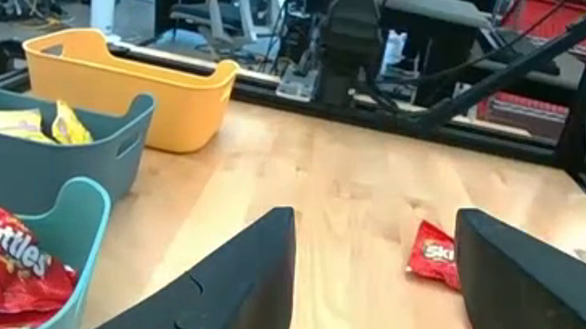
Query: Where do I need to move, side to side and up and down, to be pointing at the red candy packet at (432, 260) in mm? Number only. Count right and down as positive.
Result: [+68, +187]
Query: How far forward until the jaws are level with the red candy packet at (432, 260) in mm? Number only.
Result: 278
